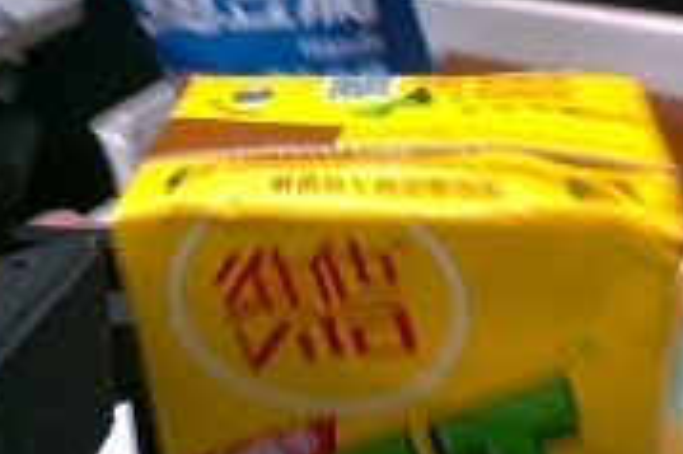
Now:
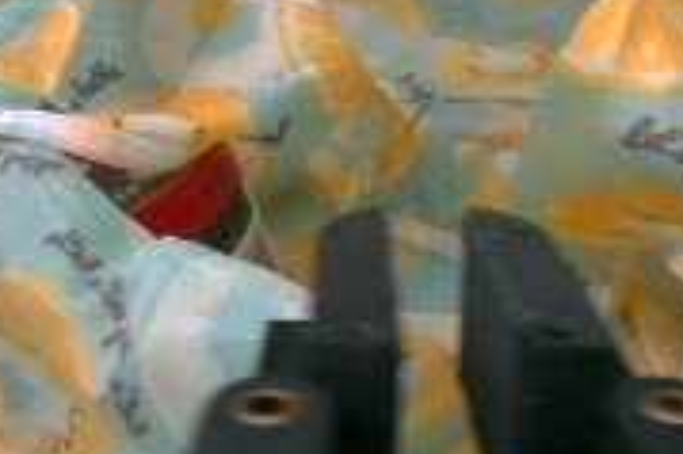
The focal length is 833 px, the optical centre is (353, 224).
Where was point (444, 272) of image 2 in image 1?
out of view
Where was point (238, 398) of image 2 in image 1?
on the gripper
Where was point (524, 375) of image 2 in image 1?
on the gripper
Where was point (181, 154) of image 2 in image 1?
out of view
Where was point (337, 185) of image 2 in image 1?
out of view
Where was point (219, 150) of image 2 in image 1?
out of view
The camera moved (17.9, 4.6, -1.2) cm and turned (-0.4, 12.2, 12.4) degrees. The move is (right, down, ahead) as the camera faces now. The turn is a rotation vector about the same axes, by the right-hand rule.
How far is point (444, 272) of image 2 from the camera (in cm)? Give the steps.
In image 1: out of view, so can't triangulate
Estimated depth: about 24.7 cm
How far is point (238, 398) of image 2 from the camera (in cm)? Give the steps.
In image 1: it moves with the camera, so can't triangulate
Estimated depth: about 7.4 cm
